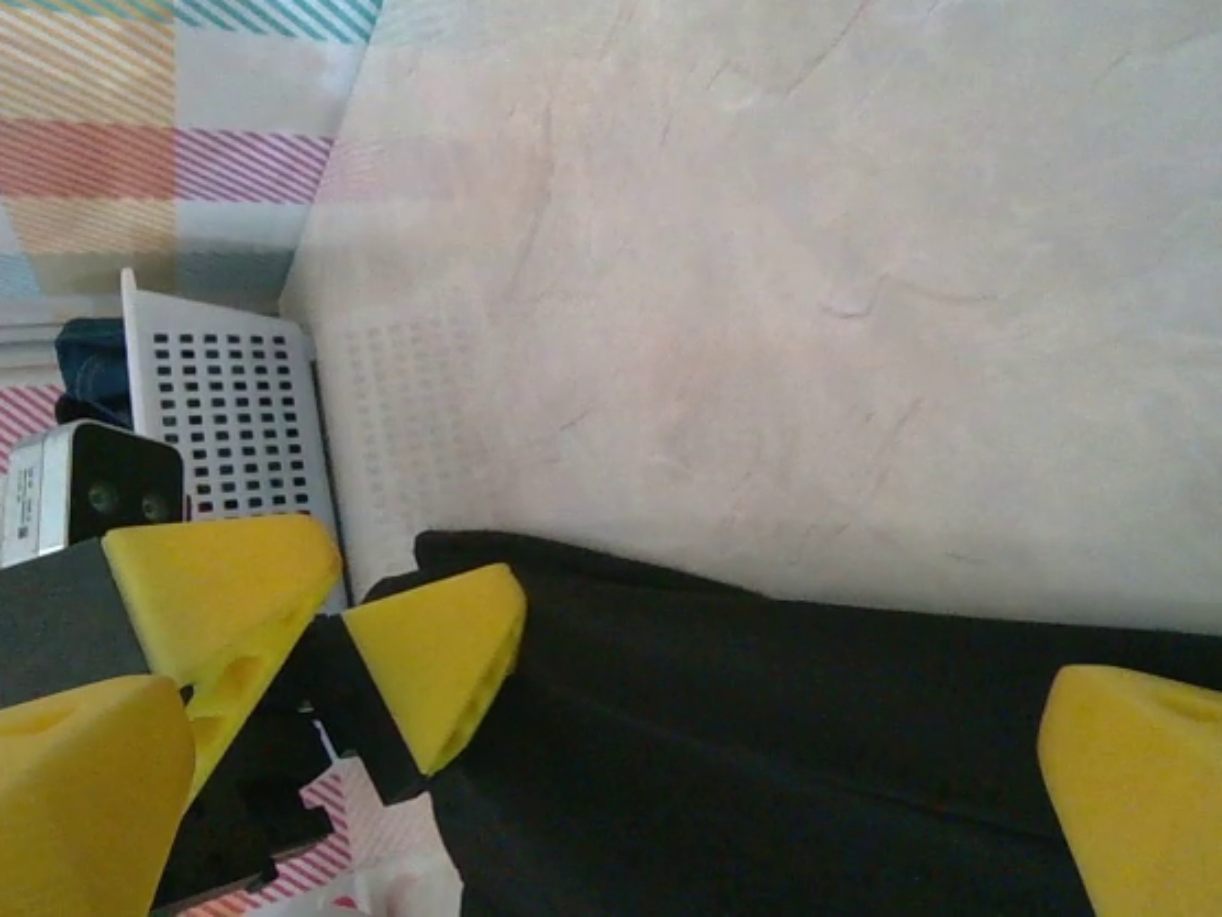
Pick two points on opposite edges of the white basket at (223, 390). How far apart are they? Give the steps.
Physical size ≈ 10.8 cm
Opposite edges: (133, 419), (315, 393)
Size in pixels = √((315 - 133)² + (419 - 393)²) = 184 px
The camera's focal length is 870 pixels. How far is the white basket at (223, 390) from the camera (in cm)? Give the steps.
Depth = focal length × physical size / size in pixels = 870 × 10.8 / 184 = 51.1 cm
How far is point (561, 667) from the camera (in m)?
0.234
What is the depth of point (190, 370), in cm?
51.0
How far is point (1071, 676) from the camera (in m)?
0.088
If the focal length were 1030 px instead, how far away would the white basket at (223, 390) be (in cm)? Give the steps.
Depth = focal length × physical size / size in pixels = 1030 × 10.8 / 184 = 60.5 cm
